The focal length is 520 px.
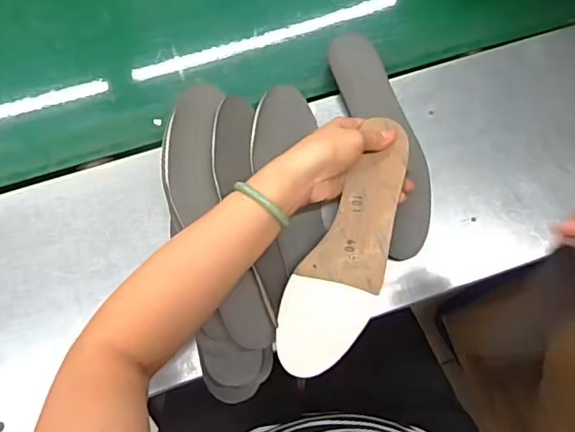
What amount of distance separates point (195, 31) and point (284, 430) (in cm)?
46.8

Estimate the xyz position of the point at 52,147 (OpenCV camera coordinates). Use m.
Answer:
(-0.267, -0.078, 0.588)

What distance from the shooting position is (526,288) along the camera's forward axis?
51.2 cm

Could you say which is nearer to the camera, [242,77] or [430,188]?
[430,188]

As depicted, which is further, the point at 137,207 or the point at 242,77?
the point at 242,77

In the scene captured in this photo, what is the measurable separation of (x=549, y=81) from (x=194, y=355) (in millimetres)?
511

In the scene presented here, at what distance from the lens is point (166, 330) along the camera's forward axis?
414 millimetres

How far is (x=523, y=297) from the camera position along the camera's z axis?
0.52 meters

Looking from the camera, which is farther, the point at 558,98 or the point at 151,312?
the point at 558,98

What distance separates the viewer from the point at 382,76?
1.908 feet

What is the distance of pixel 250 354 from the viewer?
19.41 inches

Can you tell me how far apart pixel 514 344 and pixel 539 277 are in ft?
0.28

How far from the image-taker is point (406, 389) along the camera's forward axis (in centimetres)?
60.1

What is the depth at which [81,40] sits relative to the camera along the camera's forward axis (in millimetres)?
622

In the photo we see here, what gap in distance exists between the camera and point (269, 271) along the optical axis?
1.692ft

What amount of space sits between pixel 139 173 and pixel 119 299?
0.18 metres

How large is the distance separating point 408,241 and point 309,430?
21.3 cm

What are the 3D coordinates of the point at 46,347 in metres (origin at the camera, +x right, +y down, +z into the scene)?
(-0.238, 0.130, 0.513)

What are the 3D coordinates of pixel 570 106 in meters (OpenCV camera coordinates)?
(0.333, -0.128, 0.610)

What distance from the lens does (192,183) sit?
1.653 ft

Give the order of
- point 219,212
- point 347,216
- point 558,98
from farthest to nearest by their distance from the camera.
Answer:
point 558,98, point 347,216, point 219,212

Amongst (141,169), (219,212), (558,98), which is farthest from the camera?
(558,98)

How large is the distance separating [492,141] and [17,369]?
0.56 m
